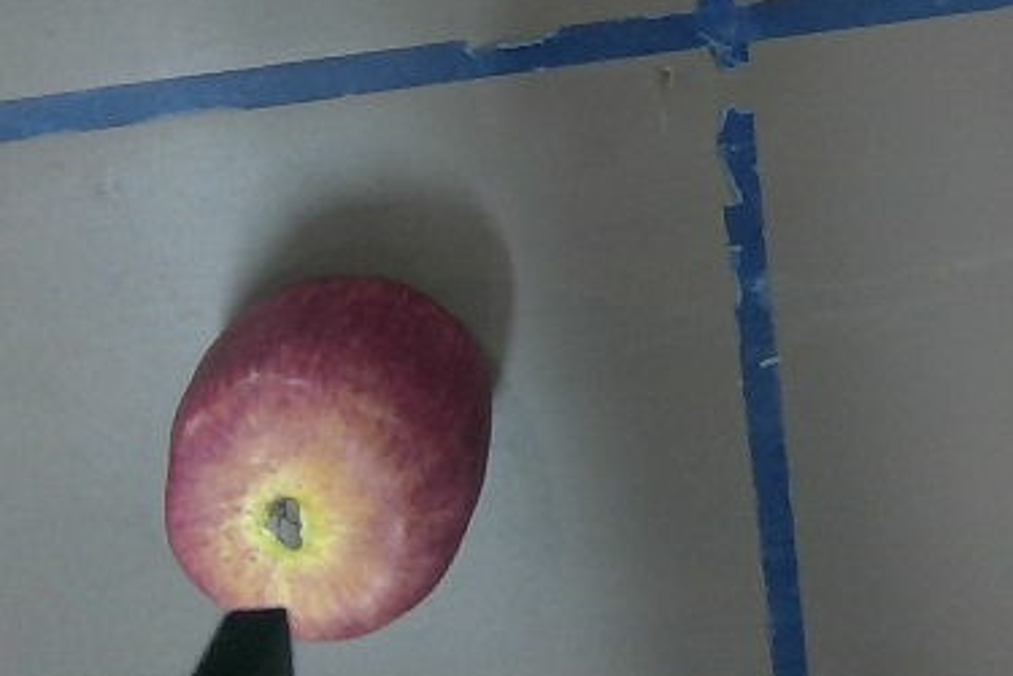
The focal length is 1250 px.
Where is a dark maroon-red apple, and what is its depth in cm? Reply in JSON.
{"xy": [330, 433], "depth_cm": 26.4}
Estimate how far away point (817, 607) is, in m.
0.35
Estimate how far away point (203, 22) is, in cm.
30.1
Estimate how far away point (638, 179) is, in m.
0.32
